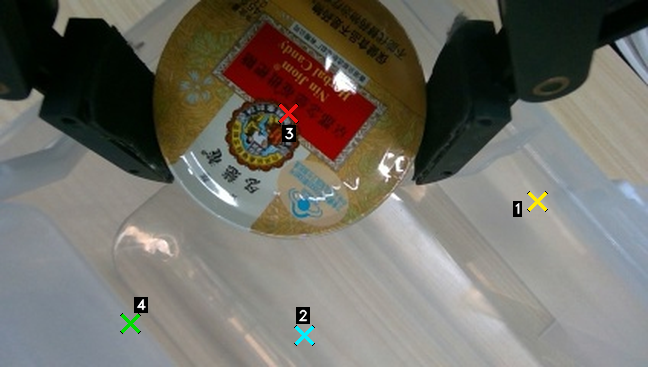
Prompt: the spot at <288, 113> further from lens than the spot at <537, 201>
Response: No

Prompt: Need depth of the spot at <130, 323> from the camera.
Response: Looks like 18.9 cm.

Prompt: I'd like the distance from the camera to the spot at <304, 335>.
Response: The spot at <304, 335> sits about 19.2 cm away.

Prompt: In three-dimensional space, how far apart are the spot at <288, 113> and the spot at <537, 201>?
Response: About 19.0 cm.

